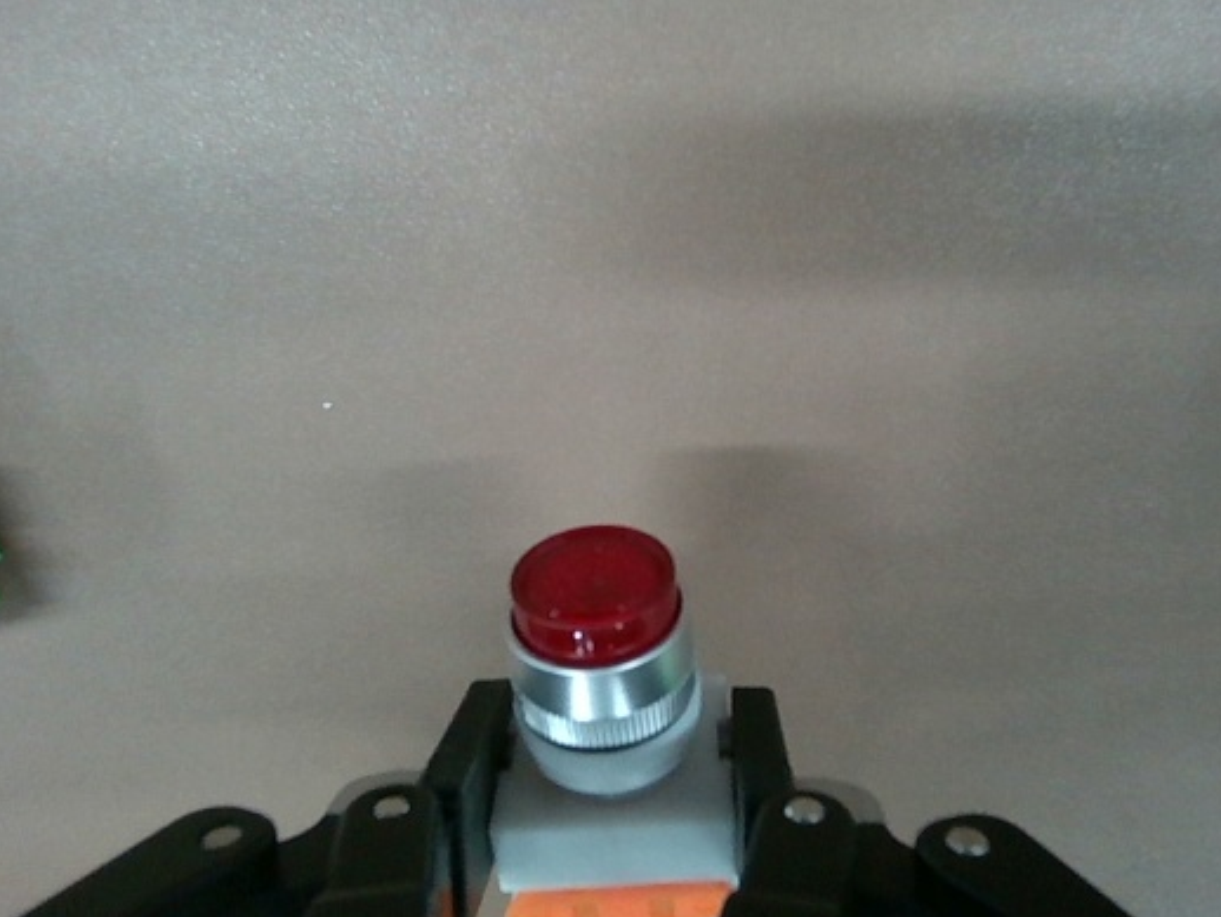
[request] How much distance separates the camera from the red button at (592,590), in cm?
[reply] That's 12.7 cm.
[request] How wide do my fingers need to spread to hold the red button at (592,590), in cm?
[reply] It's about 2.3 cm across.
